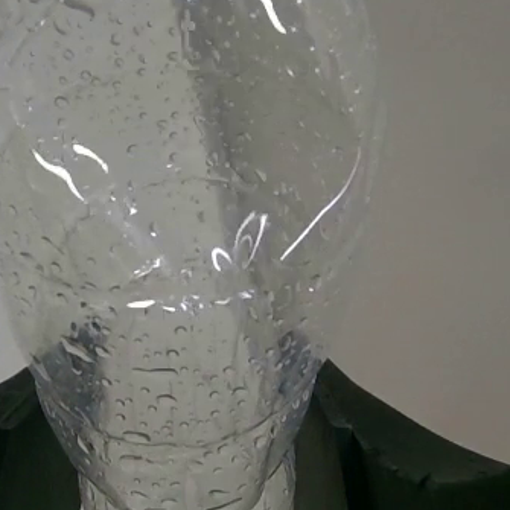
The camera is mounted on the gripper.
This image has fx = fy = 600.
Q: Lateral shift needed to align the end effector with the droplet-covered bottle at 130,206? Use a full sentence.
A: To be in line with the droplet-covered bottle at 130,206, the fingertips should slide 1.5 cm left.
